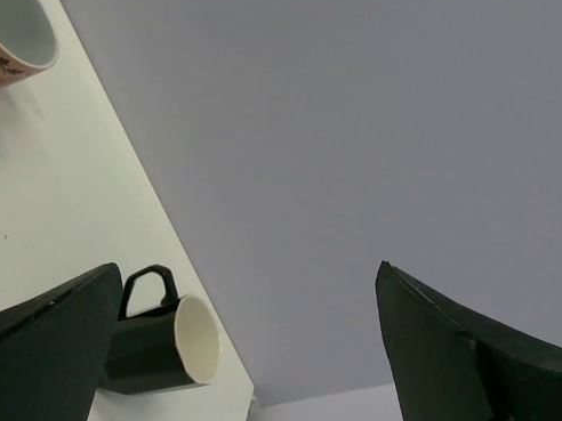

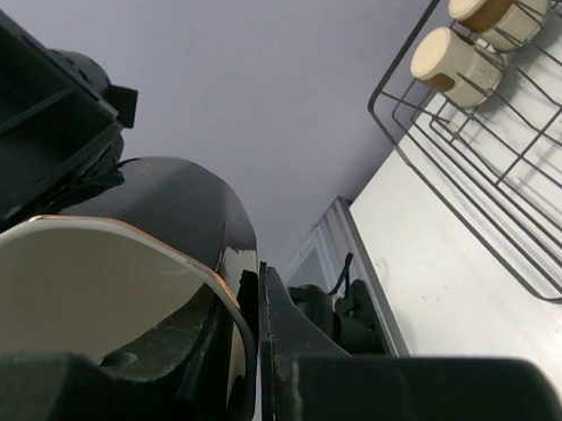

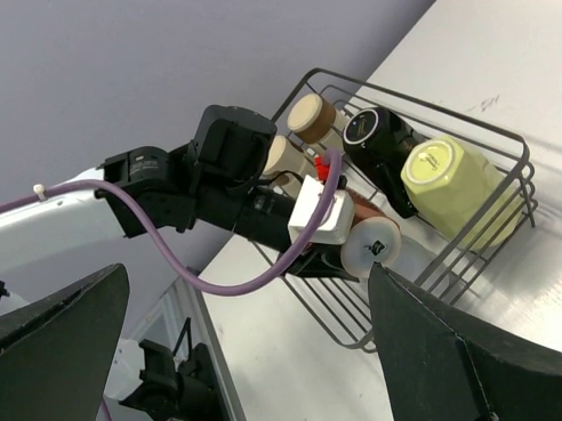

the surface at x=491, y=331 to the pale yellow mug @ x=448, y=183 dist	33.4 cm.
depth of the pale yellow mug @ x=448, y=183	40.4 cm.
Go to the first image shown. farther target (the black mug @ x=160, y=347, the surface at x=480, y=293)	The surface at x=480, y=293.
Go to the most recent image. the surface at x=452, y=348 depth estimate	8.3 cm.
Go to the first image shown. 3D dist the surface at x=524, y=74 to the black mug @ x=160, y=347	48.0 cm.
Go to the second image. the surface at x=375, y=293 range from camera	65.4 cm.
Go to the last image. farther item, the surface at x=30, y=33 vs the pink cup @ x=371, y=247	The surface at x=30, y=33.
